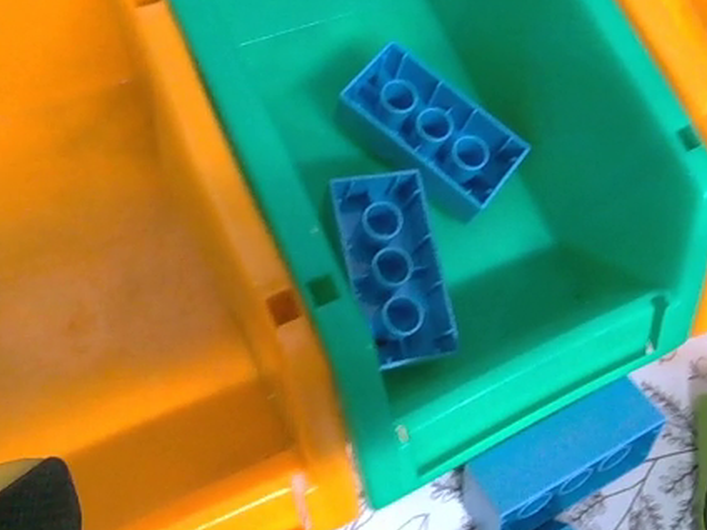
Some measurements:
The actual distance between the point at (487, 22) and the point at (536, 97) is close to 35 millimeters.
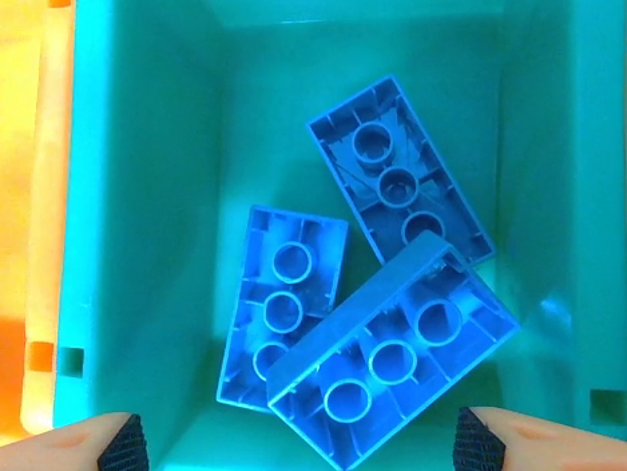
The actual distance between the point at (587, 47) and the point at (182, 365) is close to 137 millimeters.
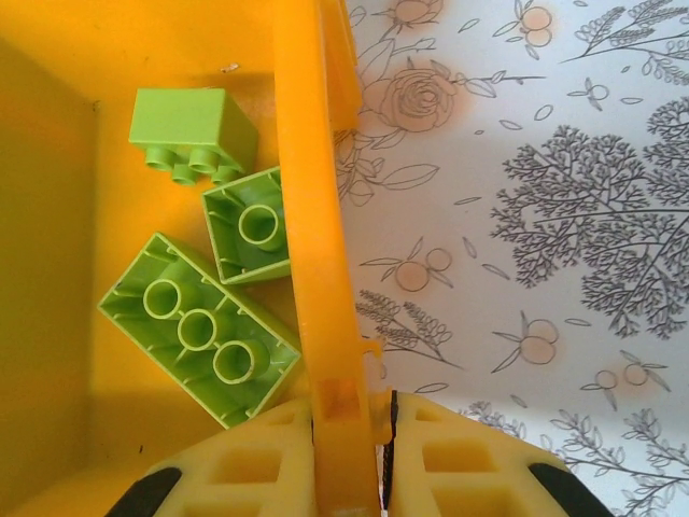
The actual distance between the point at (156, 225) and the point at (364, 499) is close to 131 millimeters.
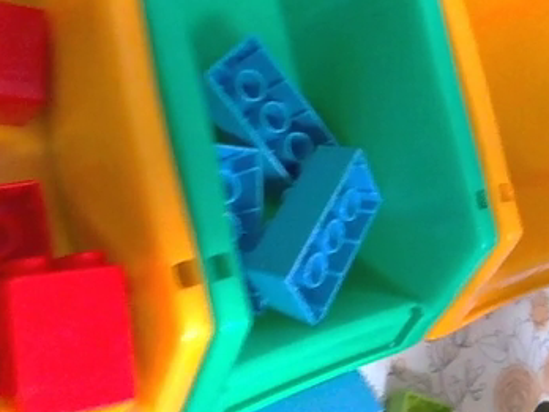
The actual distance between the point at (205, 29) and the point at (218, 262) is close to 134 millimeters.
